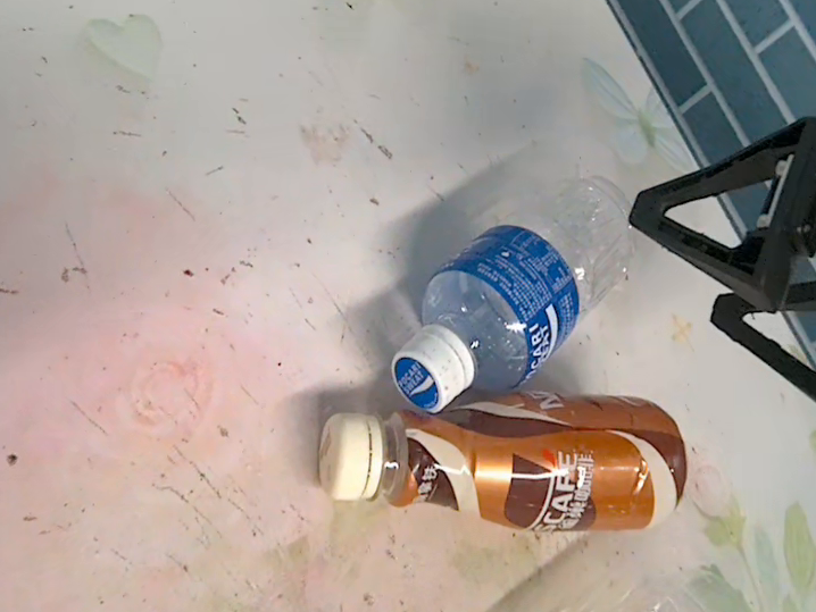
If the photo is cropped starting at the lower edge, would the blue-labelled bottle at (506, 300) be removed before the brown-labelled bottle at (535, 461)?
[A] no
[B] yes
A
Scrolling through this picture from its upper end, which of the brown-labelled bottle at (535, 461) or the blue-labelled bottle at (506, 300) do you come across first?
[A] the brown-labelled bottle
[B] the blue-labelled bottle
B
